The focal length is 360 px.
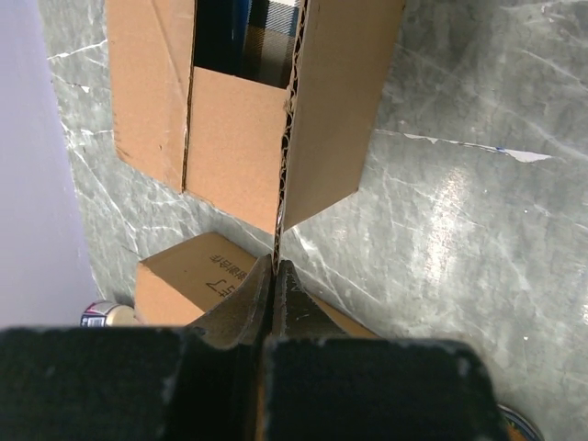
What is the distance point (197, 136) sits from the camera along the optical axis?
22.0 centimetres

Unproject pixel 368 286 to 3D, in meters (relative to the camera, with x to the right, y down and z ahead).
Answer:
(0.065, 0.054, 0.309)

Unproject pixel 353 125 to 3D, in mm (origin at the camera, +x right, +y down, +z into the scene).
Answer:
(38, -61, 225)

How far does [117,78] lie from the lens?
0.810 feet

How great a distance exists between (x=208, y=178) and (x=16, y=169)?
1.475ft

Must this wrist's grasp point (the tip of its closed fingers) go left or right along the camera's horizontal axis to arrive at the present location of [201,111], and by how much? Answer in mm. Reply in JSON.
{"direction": "left", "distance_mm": 48}

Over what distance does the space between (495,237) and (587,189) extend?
56mm

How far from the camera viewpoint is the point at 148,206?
1.526 ft

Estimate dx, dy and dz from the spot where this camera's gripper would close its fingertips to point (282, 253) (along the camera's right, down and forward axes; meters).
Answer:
(-0.004, 0.012, 0.206)

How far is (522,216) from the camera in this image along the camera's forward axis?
0.226m

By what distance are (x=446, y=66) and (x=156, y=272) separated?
283 millimetres

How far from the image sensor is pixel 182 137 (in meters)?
0.227

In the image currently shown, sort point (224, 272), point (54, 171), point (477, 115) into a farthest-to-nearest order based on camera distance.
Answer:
point (54, 171) → point (224, 272) → point (477, 115)

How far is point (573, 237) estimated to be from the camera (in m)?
0.214

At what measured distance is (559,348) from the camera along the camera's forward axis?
238 millimetres

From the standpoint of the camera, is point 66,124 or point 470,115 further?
point 66,124

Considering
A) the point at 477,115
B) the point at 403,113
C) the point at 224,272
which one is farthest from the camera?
the point at 224,272

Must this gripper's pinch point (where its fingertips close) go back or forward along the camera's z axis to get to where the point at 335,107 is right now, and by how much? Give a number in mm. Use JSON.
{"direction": "forward", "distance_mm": 44}

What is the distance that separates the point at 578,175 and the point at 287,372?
24.1 centimetres

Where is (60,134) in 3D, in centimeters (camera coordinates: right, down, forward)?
(-35.5, -13.4, 54.2)

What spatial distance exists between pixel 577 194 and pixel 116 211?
0.524 m

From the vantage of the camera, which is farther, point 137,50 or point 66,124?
point 66,124

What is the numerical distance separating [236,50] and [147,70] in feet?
0.212

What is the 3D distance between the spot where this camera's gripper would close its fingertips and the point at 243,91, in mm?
99

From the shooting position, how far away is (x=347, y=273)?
1.041 ft

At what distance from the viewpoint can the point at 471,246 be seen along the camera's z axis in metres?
0.250

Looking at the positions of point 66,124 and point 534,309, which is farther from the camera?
point 66,124
